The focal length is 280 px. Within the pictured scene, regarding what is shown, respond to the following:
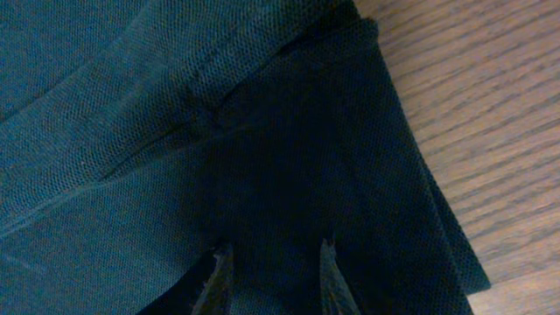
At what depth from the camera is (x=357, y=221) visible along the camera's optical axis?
3.71 inches

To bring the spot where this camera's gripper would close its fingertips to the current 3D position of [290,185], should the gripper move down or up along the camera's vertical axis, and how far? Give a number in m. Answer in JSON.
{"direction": "up", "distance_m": 0.025}

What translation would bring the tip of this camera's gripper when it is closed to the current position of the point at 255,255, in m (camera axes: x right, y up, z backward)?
(-0.008, 0.000, -0.005)

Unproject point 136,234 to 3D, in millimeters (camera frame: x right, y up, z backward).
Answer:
(-53, -29, -105)

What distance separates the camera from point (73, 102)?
101mm

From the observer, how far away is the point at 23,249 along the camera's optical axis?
0.112 metres

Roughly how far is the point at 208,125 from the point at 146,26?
3.8 centimetres

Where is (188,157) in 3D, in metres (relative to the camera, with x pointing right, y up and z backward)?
(-0.031, -0.001, -0.099)

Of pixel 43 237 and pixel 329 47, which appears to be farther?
pixel 43 237

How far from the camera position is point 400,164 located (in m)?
0.089

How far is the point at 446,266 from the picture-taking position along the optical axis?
8.7cm

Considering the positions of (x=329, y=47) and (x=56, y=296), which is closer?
(x=329, y=47)

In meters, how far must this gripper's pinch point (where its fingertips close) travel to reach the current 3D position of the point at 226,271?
0.020

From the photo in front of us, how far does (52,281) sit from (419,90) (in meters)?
0.155

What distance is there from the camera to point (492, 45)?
8.6 centimetres

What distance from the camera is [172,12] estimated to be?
3.57 inches

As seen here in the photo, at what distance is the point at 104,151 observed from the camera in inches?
3.89

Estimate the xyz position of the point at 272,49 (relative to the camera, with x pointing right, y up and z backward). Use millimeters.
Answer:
(-1, 33, -87)

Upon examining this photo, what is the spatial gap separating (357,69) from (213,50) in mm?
45

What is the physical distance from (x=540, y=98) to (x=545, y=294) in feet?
0.211

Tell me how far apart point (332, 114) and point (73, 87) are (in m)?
0.092

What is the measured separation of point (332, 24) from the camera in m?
0.086

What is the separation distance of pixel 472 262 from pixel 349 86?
69 millimetres

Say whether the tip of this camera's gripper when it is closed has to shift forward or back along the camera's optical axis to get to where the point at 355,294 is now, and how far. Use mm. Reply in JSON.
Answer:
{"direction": "back", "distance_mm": 32}

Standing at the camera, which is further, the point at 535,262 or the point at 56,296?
the point at 56,296
